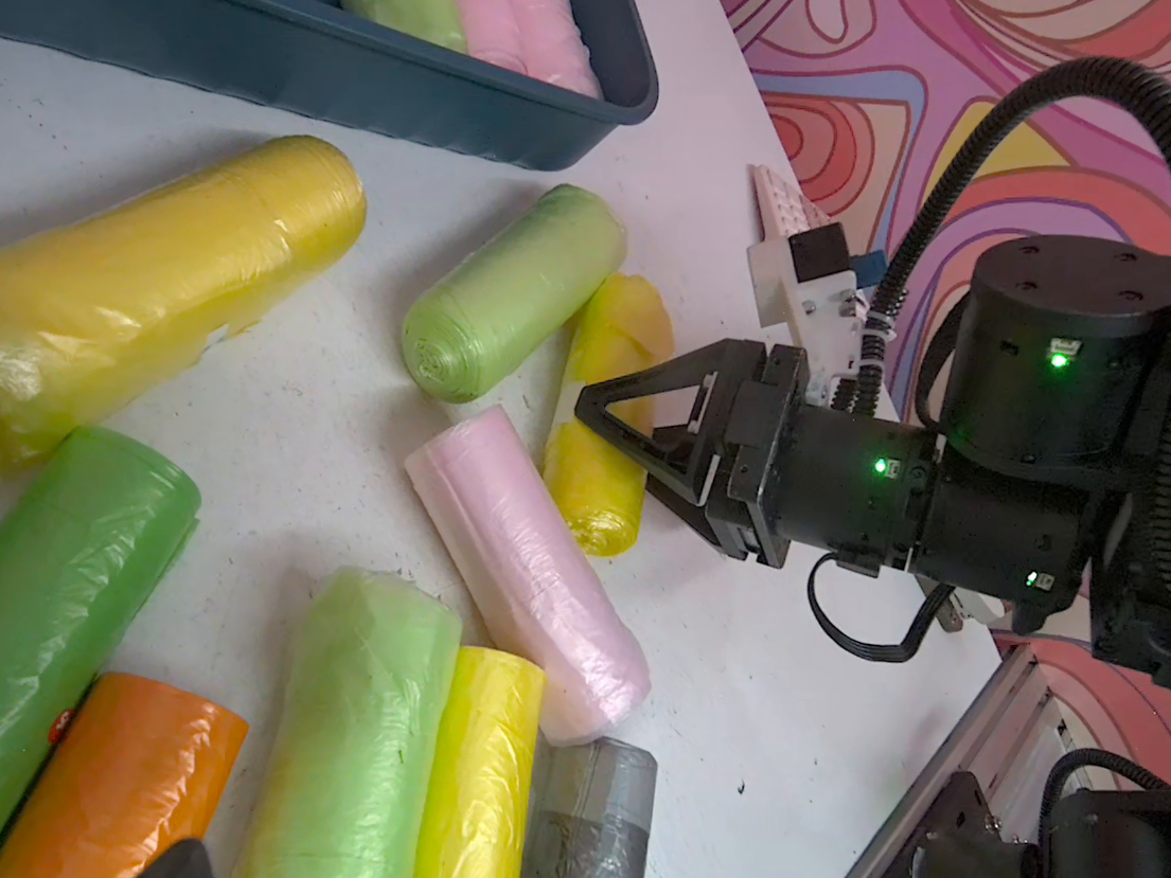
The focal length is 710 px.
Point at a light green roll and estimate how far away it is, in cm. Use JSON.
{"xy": [509, 297], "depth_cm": 32.1}
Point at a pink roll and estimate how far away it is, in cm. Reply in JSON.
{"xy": [545, 606], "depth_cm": 28.4}
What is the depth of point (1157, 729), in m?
0.60
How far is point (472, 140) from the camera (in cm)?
37.5
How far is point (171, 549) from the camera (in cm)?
21.6
